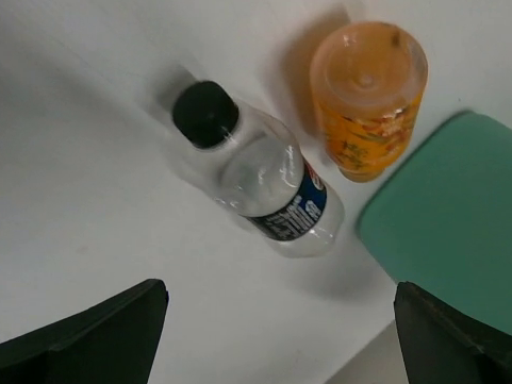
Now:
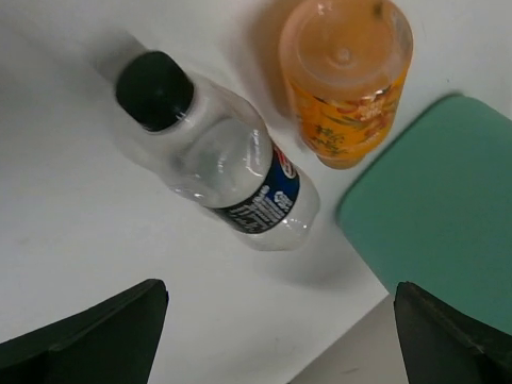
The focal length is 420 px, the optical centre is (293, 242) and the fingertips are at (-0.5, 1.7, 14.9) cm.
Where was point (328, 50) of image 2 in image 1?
[352, 76]
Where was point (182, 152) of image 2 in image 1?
[222, 168]
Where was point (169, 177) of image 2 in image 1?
[211, 190]
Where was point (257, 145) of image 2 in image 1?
[291, 159]
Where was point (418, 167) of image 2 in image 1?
[435, 179]
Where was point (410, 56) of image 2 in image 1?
[425, 79]
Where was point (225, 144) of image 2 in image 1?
[264, 158]
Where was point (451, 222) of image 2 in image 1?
[466, 230]
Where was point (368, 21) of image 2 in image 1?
[388, 50]
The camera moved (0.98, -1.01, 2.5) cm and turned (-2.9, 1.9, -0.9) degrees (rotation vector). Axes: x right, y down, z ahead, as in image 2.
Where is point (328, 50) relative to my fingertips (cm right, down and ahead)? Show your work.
Same point in image 1: (352, 76)
Lens distortion: small
Corrected for the turn = (352, 76) rotated by (2.9, -1.9, 0.9) degrees = (342, 53)
Parallax in x = 342 - 328 = 14 px
Pixels from centre = 342 - 293 = 49 px
Depth = (focal length * move right - pixels from centre * move ahead) / parallax = (420 * 0.98 - 49 * 2.5) / 14 = (411.6 - 122.5) / 14 = 289.1 / 14 = 20.7 cm
Right of the camera = (x - centre x) * depth / focal length = (328 - 293) * 20.7 / 420 = 1.7 cm
Down from the camera = (y - centre y) * depth / focal length = (50 - 242) * 20.7 / 420 = -9.5 cm
From the fingertips = (right, down, depth) - fingertips = (1.7, -9.5, 20.7) - (-0.5, 1.7, 14.9) = (2.2, -11.2, 5.8) cm
Would the fingertips close on that exact spot? no
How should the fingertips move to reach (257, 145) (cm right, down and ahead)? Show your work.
Same point in image 1: (291, 159)
Lens distortion: small
Corrected for the turn = (291, 159) rotated by (2.9, -1.9, 0.9) degrees = (278, 136)
Parallax in x = 278 - 257 = 21 px
Pixels from centre = 278 - 293 = -15 px
Depth = (focal length * move right - pixels from centre * move ahead) / parallax = (420 * 0.98 - (-15) * 2.5) / 21 = (411.6 - (-37.5)) / 21 = 449.1 / 21 = 21.4 cm
Right of the camera = (x - centre x) * depth / focal length = (257 - 293) * 21.4 / 420 = -1.8 cm
Down from the camera = (y - centre y) * depth / focal length = (145 - 242) * 21.4 / 420 = -4.9 cm
From the fingertips = (right, down, depth) - fingertips = (-1.8, -4.9, 21.4) - (-0.5, 1.7, 14.9) = (-1.3, -6.6, 6.5) cm
Would the fingertips close on that exact spot? no
